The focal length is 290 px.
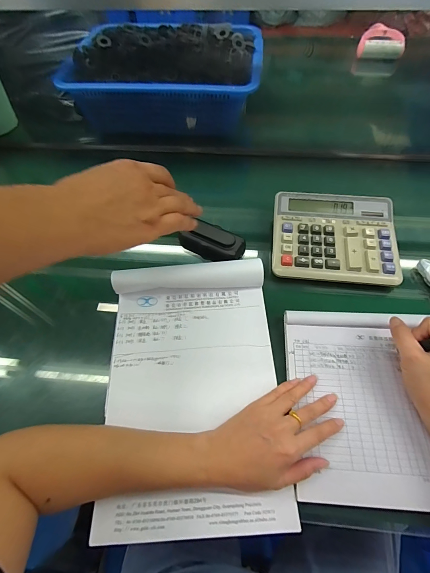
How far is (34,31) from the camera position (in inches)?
25.29

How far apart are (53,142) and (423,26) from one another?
2483 mm

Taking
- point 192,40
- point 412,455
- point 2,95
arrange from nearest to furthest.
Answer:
point 412,455 → point 192,40 → point 2,95

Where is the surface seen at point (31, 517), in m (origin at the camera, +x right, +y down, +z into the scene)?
(-0.171, 0.215, 0.267)

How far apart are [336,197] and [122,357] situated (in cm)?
41.6

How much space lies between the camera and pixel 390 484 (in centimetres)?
30.0

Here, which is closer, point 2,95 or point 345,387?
point 345,387

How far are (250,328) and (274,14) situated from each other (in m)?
2.552

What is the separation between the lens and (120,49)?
559mm

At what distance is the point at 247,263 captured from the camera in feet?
1.354

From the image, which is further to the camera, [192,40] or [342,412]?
[192,40]

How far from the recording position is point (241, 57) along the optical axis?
0.552 m

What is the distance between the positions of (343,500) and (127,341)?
30.9 cm

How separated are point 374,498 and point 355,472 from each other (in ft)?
0.088

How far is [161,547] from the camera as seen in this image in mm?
426

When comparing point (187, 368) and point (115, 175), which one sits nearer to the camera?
point (115, 175)

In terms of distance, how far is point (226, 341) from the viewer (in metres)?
0.392

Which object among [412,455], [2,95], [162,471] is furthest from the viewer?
[2,95]

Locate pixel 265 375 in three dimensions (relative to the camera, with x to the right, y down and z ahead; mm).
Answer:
(64, 113, 364)

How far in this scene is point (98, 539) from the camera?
28.9 centimetres

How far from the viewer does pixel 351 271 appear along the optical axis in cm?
42.2

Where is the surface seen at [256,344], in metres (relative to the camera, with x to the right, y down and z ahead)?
(0.057, 0.079, 0.387)

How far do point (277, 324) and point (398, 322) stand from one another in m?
0.147
